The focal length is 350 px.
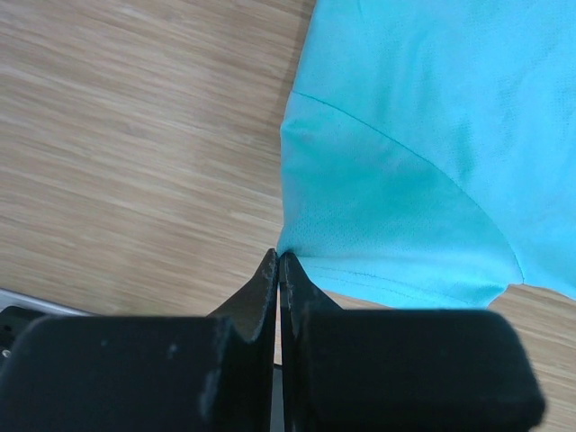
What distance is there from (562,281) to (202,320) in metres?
0.275

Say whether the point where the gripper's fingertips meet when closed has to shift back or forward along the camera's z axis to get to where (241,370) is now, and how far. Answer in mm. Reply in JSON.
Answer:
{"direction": "back", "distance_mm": 103}

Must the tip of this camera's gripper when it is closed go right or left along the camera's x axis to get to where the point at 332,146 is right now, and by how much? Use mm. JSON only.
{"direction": "right", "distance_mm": 27}

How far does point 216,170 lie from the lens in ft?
0.733

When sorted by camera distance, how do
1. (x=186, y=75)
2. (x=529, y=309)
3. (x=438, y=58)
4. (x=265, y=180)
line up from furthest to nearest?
1. (x=529, y=309)
2. (x=265, y=180)
3. (x=186, y=75)
4. (x=438, y=58)

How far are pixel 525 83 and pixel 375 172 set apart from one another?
0.090 meters

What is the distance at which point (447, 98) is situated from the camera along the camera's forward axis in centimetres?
18.6

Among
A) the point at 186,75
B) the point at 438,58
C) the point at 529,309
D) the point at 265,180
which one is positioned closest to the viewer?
the point at 438,58

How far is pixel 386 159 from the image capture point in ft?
0.647

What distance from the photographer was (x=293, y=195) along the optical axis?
18.2cm

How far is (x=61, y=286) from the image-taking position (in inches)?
10.41

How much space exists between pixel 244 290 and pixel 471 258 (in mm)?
174

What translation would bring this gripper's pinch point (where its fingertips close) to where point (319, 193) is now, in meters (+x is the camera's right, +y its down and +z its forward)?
(0.019, -0.031, 0.034)

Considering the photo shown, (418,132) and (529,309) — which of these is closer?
(418,132)

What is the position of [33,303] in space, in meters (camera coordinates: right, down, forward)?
(-0.197, 0.066, 0.269)

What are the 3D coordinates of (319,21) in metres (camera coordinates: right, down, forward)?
(0.016, -0.101, 0.181)

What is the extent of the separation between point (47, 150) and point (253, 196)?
13.4 centimetres

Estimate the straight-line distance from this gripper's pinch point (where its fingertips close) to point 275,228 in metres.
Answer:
0.089

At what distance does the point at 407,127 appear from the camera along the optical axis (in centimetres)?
19.3

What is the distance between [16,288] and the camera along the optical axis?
267 millimetres

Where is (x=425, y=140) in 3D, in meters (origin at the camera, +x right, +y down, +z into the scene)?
(0.076, -0.043, 0.195)

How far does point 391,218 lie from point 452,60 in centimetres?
8.7

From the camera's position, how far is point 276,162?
22.0 centimetres

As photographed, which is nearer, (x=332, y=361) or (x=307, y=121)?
(x=332, y=361)

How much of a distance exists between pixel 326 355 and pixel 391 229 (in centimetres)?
17.3

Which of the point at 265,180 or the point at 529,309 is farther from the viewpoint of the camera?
the point at 529,309

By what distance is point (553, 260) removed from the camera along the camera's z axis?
0.226m
